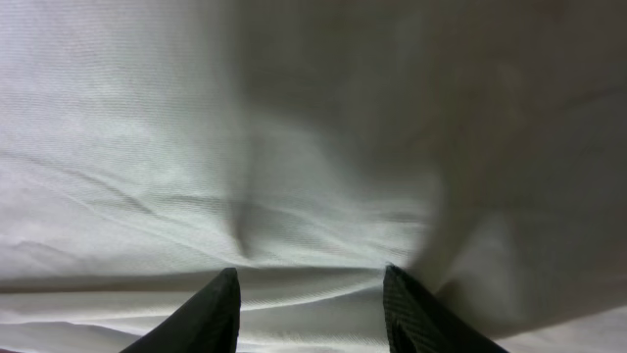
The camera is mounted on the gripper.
Along the camera's viewing axis, pixel (242, 284) is 11.9 cm out.
The distance from the camera to pixel (418, 286) is 7.8 cm.
By my estimate, pixel (213, 318) is 6.9 cm from the camera.
From the viewpoint of this photo, pixel (223, 308) is 7.6 cm away.
Subtracting the depth of pixel (404, 264) from that of pixel (207, 277) gives 2.2 cm.
The camera sees pixel (167, 323) at a depth of 6.3 cm.
